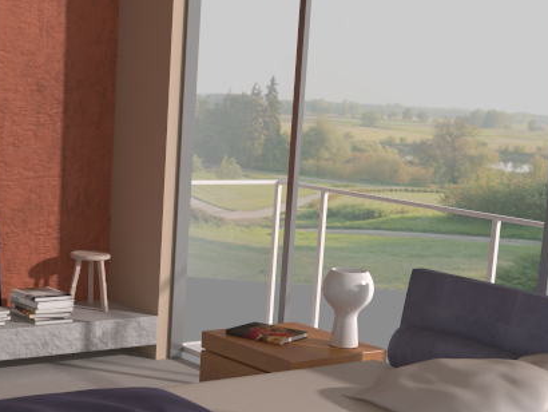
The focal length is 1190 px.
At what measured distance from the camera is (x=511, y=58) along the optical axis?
23.7m

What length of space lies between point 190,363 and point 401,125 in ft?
56.6

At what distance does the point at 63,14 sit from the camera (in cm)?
710

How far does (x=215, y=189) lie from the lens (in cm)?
2402

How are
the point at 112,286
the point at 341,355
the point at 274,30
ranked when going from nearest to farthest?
the point at 341,355 < the point at 112,286 < the point at 274,30

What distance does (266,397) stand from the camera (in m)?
4.26

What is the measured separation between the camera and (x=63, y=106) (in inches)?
282

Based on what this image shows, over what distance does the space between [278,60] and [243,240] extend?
3.62m

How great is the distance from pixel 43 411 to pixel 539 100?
69.4 ft

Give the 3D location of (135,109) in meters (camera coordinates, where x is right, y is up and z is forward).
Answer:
(-0.84, 0.58, 7.23)

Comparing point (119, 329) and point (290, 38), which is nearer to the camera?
point (119, 329)

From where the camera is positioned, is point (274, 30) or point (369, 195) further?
point (274, 30)

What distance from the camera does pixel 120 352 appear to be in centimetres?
724

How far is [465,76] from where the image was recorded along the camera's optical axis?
23780 millimetres

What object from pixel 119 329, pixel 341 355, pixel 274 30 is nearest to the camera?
pixel 341 355

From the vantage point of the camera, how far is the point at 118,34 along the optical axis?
24.1 ft

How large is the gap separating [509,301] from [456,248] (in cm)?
1970

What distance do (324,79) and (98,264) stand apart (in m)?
17.1

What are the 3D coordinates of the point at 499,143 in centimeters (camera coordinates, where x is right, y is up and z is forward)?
(445, 121, 2392)

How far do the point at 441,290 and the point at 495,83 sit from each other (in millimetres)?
19437

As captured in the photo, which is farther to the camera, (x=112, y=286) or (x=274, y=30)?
(x=274, y=30)

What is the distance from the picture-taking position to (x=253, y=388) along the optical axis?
14.4 feet

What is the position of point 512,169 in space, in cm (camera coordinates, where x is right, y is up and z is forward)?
(473, 71, 2397)
